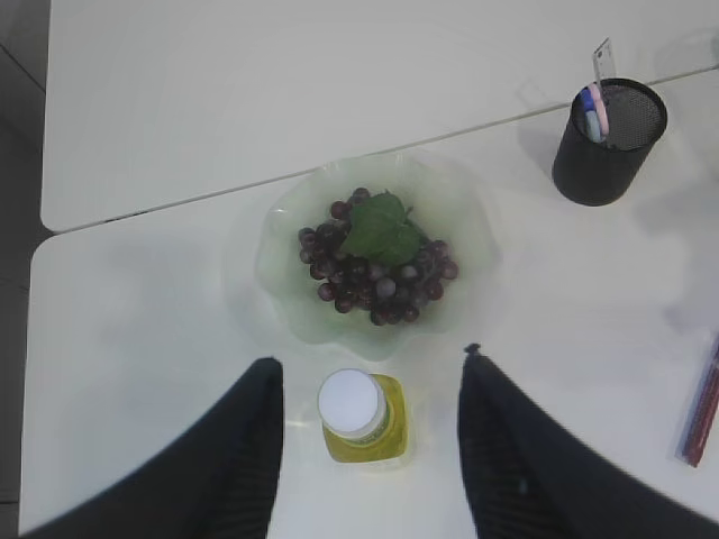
The distance from the camera to the spot at pixel (x=634, y=430) is 49.2 cm.
The distance from the camera to the spot at pixel (x=700, y=292) is 53.6 cm.
The distance from the camera to the spot at pixel (x=479, y=508) is 10.4 cm.
The distance from the camera to the spot at pixel (x=242, y=458) is 8.7 cm.
The distance from the camera to the spot at pixel (x=117, y=290) is 62.5 cm.
